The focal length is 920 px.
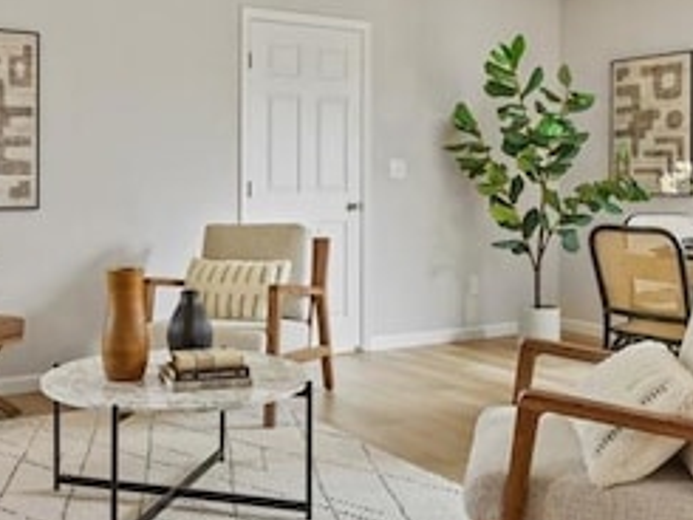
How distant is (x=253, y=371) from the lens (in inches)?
115

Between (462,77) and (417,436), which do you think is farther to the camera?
(462,77)

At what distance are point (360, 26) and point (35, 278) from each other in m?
2.53

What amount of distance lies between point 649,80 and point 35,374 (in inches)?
165

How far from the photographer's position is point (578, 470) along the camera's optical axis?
7.06 ft

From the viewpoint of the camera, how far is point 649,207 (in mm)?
6246

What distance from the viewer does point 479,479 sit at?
7.14ft

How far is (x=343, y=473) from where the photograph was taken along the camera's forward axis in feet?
11.1

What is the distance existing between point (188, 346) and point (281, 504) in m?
0.58

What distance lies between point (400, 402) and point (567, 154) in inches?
89.4

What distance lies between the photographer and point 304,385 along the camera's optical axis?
109 inches

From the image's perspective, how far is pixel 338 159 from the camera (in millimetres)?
5678

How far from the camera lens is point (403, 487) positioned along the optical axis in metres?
3.25

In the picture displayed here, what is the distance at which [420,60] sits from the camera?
19.5 ft

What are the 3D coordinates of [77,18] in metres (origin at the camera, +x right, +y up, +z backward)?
(-1.40, 1.26, -4.57)

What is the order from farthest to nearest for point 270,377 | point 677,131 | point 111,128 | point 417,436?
point 677,131
point 111,128
point 417,436
point 270,377

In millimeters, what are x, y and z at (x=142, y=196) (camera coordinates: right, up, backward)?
(-1112, 348, -4875)

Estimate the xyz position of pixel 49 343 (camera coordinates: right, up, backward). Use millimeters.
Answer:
(-1523, -420, -4608)

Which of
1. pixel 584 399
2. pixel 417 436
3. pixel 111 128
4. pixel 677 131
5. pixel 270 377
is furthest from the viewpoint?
pixel 677 131

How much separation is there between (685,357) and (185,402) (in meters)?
1.30

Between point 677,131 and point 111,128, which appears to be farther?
point 677,131

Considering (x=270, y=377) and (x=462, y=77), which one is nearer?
(x=270, y=377)

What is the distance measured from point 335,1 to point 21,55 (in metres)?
2.01
